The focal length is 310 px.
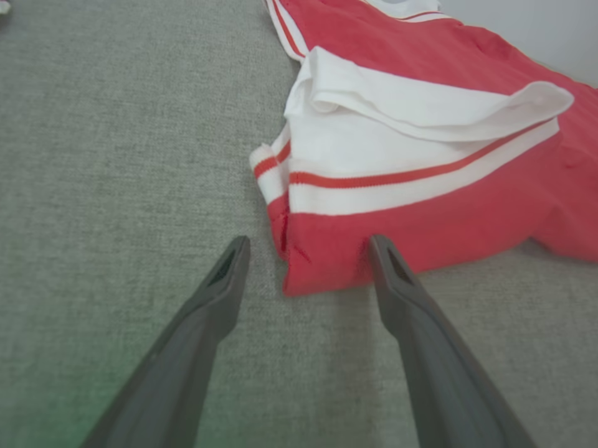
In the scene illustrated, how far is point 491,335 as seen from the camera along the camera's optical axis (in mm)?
114

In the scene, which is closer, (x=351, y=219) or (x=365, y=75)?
(x=351, y=219)

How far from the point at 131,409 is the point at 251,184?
0.274 feet

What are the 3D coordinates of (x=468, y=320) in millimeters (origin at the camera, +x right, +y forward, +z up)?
(67, 115, -38)

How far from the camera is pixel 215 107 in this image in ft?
0.45

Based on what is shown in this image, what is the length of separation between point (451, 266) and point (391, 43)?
0.482ft

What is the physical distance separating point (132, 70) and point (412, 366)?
0.16 metres

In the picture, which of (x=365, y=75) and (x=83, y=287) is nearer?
(x=83, y=287)

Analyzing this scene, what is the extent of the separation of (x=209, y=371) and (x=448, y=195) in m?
0.11

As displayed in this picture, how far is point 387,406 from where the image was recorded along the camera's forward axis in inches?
3.64

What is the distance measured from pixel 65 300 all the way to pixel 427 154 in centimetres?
15.1

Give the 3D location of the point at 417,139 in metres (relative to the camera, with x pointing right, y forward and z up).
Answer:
(0.058, 0.147, 0.041)

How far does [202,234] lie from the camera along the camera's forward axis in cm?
10.4

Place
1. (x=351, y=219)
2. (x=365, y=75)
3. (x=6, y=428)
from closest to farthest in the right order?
(x=6, y=428)
(x=351, y=219)
(x=365, y=75)

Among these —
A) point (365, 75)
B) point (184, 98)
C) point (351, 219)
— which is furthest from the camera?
point (365, 75)

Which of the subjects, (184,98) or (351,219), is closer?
(351,219)

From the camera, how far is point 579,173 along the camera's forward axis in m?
0.16

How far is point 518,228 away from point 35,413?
18.3cm

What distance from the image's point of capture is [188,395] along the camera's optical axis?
6.2cm

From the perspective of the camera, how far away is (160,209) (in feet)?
0.34

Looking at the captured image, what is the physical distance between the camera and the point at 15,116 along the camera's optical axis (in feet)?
0.36

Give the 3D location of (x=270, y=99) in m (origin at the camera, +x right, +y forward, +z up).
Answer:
(-0.014, 0.148, 0.060)

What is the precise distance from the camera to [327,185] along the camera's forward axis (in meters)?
0.12
